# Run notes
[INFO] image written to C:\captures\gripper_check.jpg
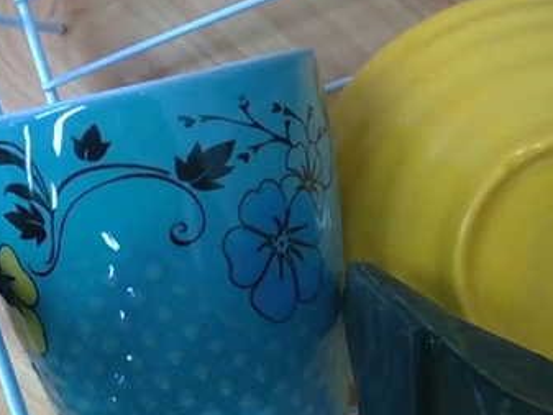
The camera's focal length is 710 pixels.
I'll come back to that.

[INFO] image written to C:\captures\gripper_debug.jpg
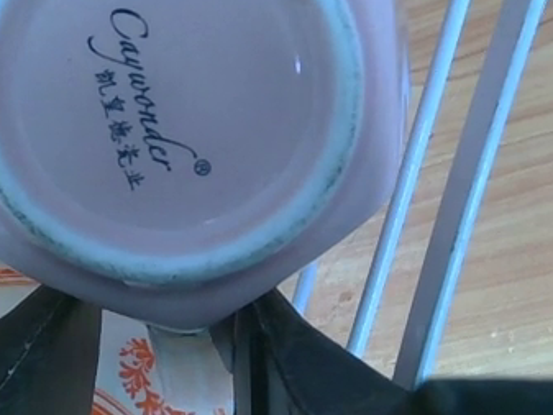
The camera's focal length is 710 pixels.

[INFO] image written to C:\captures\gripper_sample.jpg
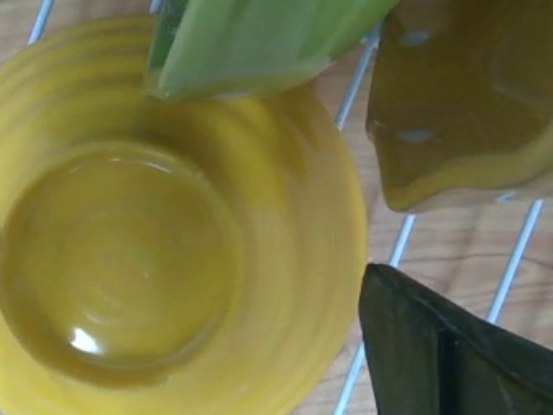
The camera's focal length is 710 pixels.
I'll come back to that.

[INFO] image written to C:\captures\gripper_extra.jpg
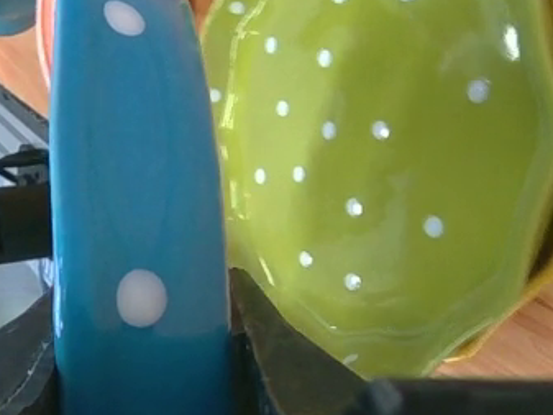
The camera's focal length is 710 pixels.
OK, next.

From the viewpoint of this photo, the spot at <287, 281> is 12.6 inches away.
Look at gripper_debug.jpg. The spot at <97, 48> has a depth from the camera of 3.2 inches.
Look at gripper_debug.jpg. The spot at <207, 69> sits 3.3 inches from the camera.
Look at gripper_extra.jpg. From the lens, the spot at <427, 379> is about 1.4 inches away.
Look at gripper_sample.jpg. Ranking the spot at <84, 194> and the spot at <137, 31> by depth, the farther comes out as the spot at <137, 31>.
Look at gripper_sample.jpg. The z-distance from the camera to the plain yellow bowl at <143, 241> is 5.9 inches.
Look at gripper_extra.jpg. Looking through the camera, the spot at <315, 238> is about 11.9 inches away.
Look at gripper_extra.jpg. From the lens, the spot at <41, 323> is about 3.9 inches away.
